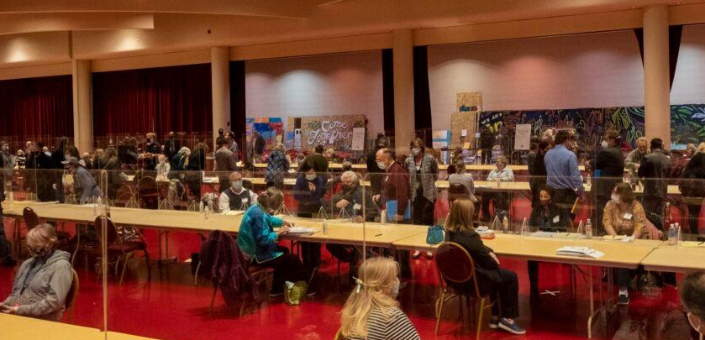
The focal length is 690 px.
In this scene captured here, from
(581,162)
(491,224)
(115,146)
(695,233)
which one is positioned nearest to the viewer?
(695,233)

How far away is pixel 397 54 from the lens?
15.9m

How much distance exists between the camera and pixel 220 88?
18.7m

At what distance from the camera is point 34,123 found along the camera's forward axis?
77.8ft

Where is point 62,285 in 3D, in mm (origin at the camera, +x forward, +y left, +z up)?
(4290, 1748, -694)

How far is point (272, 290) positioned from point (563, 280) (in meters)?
3.15

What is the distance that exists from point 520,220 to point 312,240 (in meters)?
2.14

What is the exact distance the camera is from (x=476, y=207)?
722cm

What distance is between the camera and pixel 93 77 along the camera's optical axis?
22010mm

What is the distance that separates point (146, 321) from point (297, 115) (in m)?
12.4

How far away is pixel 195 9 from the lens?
573 inches

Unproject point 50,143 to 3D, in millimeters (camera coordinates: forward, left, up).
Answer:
(21597, 9184, 802)

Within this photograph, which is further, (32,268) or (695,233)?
(695,233)

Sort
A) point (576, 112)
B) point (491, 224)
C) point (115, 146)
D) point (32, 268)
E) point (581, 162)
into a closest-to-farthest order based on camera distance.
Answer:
1. point (32, 268)
2. point (491, 224)
3. point (581, 162)
4. point (576, 112)
5. point (115, 146)

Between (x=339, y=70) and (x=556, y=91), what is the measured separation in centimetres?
562

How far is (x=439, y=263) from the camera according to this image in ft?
18.8

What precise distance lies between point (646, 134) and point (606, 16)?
2.60 metres

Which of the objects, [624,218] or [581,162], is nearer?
[624,218]

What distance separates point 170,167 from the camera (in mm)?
15270

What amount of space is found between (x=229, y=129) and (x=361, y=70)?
4.31m

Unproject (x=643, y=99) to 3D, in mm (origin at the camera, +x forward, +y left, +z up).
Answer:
(13850, -5974, 1449)

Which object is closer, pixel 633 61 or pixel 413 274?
pixel 413 274

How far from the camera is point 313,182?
741 centimetres
